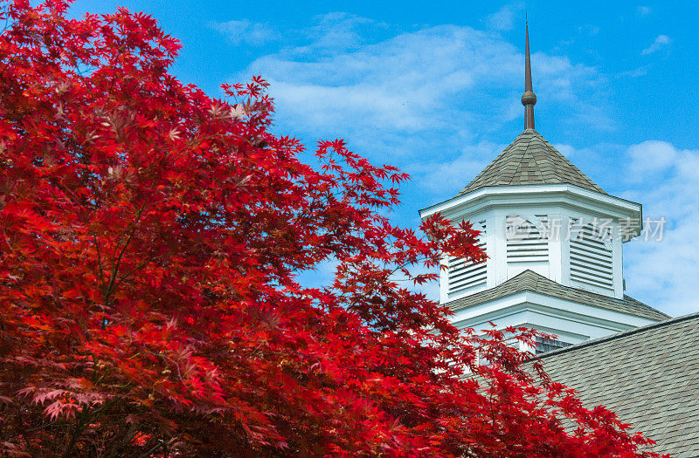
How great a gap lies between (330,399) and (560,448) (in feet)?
16.5

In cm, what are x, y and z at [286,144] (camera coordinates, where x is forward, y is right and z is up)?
(1647, -66, 88)

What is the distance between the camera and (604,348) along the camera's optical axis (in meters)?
36.1

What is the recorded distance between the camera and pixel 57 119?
525 inches

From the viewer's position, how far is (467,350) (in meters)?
18.8

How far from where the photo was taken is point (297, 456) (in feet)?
38.9

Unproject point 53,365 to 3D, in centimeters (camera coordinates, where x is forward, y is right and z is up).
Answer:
(1012, -189, -87)

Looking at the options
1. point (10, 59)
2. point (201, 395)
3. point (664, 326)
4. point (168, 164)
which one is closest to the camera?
point (201, 395)

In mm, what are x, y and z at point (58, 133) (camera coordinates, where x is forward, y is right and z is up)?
(13555, -2489, 821)

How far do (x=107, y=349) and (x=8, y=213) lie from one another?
1565 mm

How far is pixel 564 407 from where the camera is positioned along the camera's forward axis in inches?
706

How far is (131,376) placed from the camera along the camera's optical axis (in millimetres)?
9383

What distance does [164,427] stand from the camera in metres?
10.6

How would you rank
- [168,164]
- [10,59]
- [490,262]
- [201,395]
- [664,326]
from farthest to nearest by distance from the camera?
1. [490,262]
2. [664,326]
3. [10,59]
4. [168,164]
5. [201,395]

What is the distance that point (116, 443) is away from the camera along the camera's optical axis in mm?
13281

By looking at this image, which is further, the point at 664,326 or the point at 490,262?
the point at 490,262

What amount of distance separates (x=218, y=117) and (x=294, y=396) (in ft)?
7.28

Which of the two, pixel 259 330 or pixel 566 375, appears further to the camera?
pixel 566 375

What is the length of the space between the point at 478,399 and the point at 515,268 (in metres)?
31.2

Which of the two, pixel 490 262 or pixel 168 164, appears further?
pixel 490 262

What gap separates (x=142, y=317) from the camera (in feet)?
33.2

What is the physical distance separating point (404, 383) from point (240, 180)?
16.6ft

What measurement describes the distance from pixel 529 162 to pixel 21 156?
4030 cm
